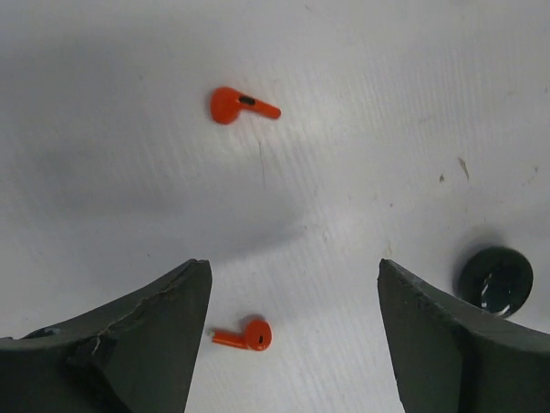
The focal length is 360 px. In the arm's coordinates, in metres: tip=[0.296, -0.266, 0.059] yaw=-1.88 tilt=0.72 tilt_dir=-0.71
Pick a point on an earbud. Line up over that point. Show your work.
Earbud: at (228, 100)
Going straight down, the gripper lands at: (268, 241)
Gap right in the picture ≈ -0.020 m
Gap up in the picture ≈ 0.069 m
Picture right, in the arm's axes = (cos(yaw), sin(yaw)) = (cos(-1.88), sin(-1.88)) = (-0.304, -0.953)
Picture up, in the arm's axes = (-sin(yaw), cos(yaw)) = (0.953, -0.304)
Move = gap right × picture right + gap up × picture up = -0.020 × (-0.304, -0.953) + 0.069 × (0.953, -0.304) = (0.072, -0.002) m
New position = tip + move = (0.296, -0.266) + (0.072, -0.002) = (0.368, -0.268) m
Length of the move = √(0.072² + (-0.002)²) = 0.072 m
Lined up already (within 0.02 m)? 0.072 ≥ 0.02, so no
